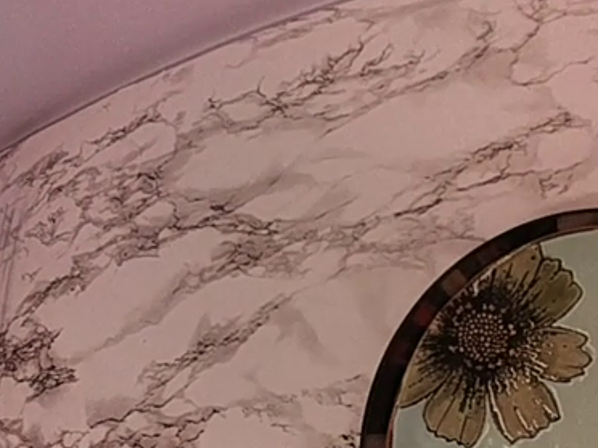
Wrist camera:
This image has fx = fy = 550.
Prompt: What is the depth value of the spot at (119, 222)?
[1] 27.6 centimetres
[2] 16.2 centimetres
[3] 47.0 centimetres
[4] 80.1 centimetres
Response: 3

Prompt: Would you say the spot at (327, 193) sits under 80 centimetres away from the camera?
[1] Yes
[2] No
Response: 1

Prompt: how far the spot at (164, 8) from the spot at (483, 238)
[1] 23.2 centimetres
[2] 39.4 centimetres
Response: 2

